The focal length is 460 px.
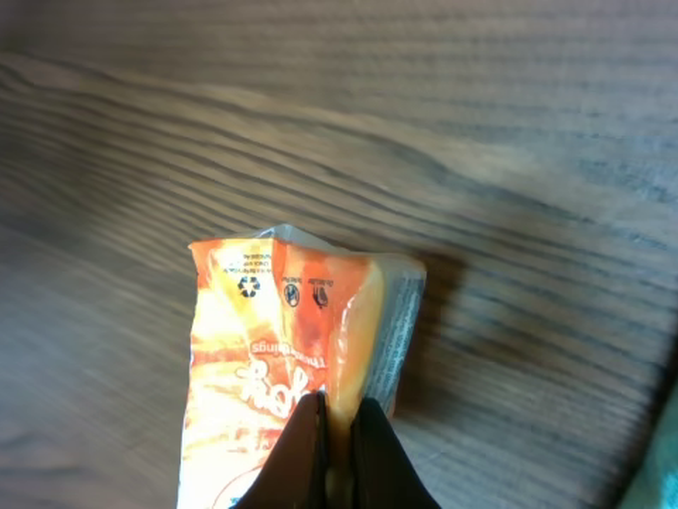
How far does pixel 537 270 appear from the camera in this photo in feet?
0.421

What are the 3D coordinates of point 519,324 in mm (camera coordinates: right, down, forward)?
(52, 20, 130)

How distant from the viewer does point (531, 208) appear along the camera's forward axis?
0.424ft

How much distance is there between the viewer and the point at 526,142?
0.130 meters

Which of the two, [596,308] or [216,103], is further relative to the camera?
[216,103]

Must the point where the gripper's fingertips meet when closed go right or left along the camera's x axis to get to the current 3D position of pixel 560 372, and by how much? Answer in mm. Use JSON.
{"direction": "right", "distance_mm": 60}

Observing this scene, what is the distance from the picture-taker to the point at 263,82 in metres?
0.165

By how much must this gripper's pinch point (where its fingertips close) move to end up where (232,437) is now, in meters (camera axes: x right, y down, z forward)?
(-0.028, 0.011, 0.019)

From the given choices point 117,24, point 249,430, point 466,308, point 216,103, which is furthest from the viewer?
point 117,24

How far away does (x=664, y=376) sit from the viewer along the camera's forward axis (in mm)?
116

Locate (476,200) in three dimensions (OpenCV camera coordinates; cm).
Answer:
(4.1, -1.6, 13.5)

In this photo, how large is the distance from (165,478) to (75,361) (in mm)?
65

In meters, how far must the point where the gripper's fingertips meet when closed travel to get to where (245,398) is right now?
0.030

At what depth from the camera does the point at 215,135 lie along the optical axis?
0.172m

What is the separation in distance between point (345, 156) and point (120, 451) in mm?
149

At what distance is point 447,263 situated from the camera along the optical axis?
0.453ft

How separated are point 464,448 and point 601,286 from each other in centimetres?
6.1

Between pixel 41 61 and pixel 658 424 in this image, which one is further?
pixel 41 61

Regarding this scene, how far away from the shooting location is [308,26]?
158mm

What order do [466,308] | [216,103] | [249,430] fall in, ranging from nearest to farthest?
[249,430], [466,308], [216,103]

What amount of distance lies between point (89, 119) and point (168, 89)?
44 millimetres

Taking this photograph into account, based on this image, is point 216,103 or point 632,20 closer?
point 632,20

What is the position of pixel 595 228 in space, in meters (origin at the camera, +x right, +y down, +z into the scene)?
(0.070, -0.007, 0.123)

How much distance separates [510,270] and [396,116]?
5.9 cm

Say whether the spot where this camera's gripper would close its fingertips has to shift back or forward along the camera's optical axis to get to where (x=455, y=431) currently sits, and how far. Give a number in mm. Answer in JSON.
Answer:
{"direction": "forward", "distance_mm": 41}

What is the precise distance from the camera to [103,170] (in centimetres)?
19.4

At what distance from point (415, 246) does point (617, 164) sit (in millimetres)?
59
